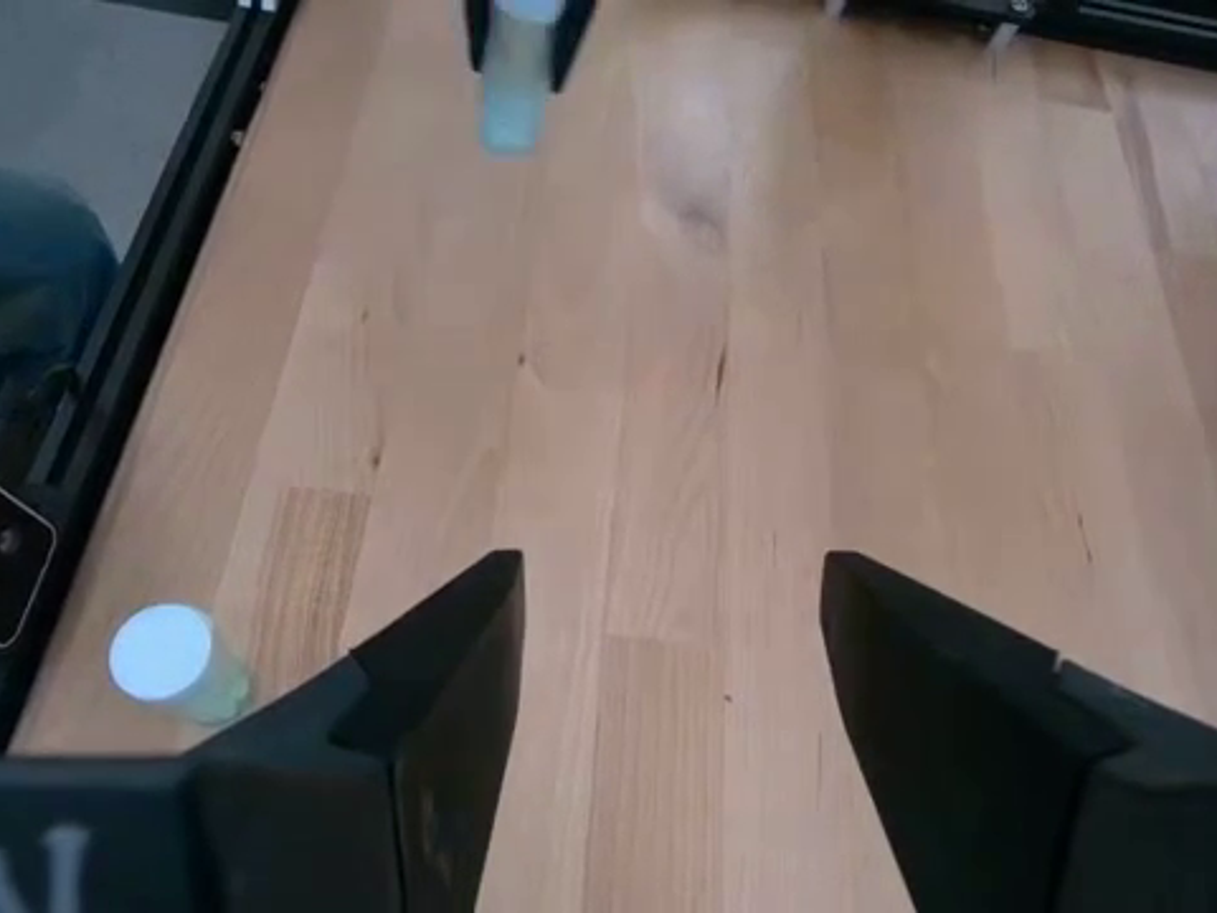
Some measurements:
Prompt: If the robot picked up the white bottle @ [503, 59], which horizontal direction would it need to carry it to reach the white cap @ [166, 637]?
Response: left

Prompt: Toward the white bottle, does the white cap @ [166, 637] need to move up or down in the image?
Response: up

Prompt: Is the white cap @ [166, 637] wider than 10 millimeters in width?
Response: yes

